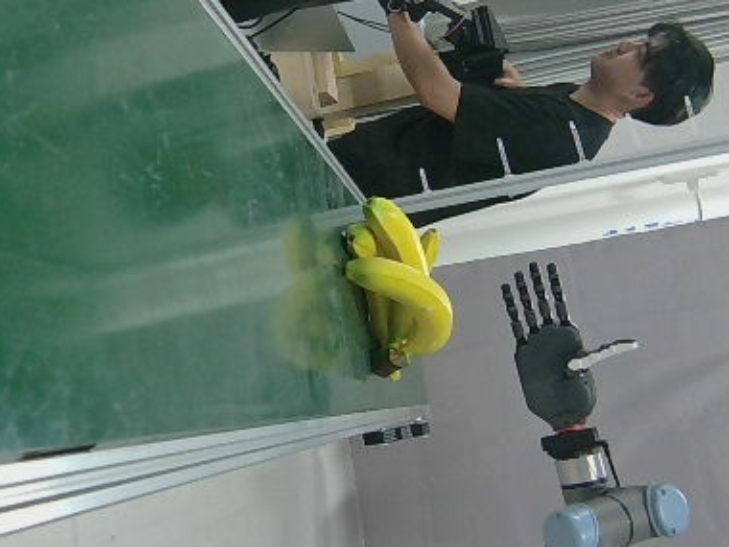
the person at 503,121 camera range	186 cm
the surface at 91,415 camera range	28 cm
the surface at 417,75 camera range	190 cm
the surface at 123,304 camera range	32 cm
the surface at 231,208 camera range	49 cm
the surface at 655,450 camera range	163 cm
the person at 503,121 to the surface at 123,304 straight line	162 cm
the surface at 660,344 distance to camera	166 cm
